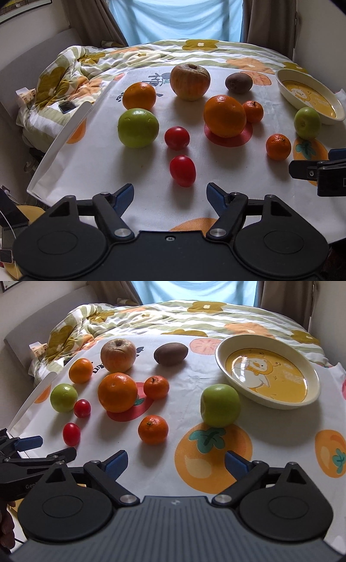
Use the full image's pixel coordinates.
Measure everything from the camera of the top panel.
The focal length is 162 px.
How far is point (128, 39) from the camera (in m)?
1.426
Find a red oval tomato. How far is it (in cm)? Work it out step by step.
Position in the image: (183, 171)
Opposite edges: (178, 155), (187, 187)
Size in the image = √((187 - 178)² + (187 - 155)²) = 33 px
Real size ≈ 3.7 cm
Distance = focal length × real size / size in the image = 162 × 3.7 / 33 = 18.2 cm
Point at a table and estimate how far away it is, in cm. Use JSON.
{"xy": [200, 204], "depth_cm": 16.9}
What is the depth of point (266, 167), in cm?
18.5
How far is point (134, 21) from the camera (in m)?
1.253
